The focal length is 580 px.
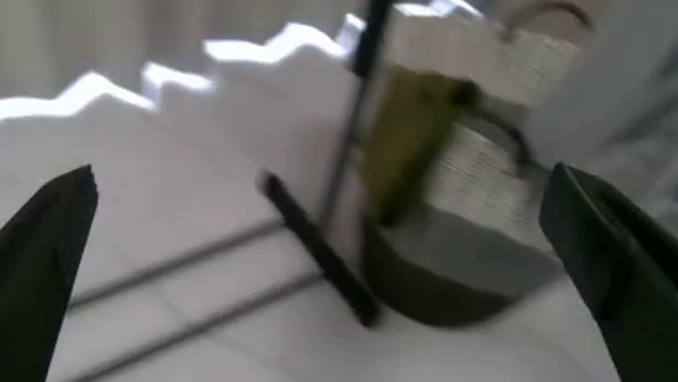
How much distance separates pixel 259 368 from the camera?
100.0 centimetres

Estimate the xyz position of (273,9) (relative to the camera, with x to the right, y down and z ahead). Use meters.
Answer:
(-0.173, -0.483, 1.533)

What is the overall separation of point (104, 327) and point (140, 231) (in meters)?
0.222

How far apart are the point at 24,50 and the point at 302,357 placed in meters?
0.876

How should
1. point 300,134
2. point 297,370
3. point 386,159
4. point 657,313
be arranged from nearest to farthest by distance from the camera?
1. point 657,313
2. point 386,159
3. point 297,370
4. point 300,134

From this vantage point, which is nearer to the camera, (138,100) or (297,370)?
(297,370)

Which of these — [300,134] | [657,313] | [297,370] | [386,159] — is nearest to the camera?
[657,313]

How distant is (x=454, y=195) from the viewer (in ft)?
2.813

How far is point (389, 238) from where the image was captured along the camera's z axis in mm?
1002

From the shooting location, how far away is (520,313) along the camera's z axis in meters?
1.197

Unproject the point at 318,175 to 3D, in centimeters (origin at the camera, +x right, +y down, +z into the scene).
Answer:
(-4.7, -3.4, 134.5)

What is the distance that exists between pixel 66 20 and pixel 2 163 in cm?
34.0

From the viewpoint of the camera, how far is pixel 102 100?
1.365 meters

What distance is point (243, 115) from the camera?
4.721 ft

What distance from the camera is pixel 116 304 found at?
40.16 inches

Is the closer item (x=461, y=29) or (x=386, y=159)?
(x=386, y=159)

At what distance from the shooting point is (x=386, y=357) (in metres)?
1.067

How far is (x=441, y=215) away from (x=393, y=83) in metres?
0.221

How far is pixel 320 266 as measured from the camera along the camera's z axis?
116.9cm

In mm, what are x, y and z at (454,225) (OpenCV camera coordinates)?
(175, 54, 904)

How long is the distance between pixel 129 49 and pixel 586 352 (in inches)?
46.11

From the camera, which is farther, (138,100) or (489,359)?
(138,100)

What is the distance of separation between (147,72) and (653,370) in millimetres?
1377
